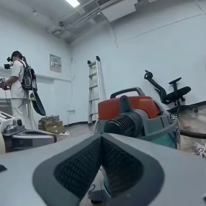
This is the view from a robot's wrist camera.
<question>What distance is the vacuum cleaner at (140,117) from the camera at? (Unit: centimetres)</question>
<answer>30.2 cm.</answer>
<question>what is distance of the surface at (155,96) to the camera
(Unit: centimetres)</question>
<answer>261.0 cm.</answer>
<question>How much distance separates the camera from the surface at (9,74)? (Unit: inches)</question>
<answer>79.7 in.</answer>
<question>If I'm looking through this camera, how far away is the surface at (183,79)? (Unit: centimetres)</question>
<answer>226.4 cm.</answer>
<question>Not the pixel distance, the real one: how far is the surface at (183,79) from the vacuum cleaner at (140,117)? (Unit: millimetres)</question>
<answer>2756 mm.</answer>
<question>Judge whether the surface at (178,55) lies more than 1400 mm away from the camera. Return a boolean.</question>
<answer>True</answer>
